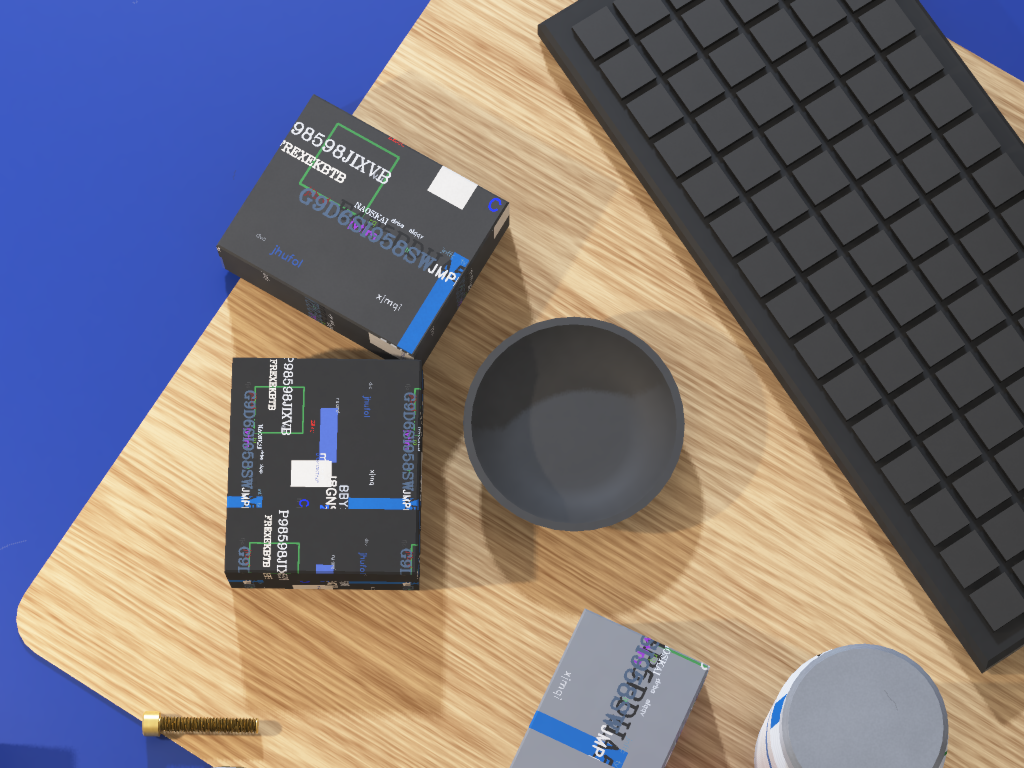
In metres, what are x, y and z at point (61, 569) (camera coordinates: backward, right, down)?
(-1.128, -0.168, 0.069)

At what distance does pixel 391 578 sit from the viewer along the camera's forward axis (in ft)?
3.623

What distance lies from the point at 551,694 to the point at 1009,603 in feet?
0.568

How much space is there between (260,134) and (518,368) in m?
0.140

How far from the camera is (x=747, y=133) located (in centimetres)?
115.6

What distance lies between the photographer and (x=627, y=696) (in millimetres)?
1081

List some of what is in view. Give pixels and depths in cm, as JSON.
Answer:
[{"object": "box", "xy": [325, 474], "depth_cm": 110.6}]

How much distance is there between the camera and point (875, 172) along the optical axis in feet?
3.787

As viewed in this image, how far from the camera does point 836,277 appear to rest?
1140 millimetres

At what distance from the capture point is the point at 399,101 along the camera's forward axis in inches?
46.33

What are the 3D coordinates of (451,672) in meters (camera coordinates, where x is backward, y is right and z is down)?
(-1.118, -0.022, 0.107)

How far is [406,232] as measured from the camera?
113.3cm

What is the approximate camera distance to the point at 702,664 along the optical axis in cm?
108.4

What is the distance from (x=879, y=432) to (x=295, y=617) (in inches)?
8.98

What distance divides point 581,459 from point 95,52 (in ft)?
0.825
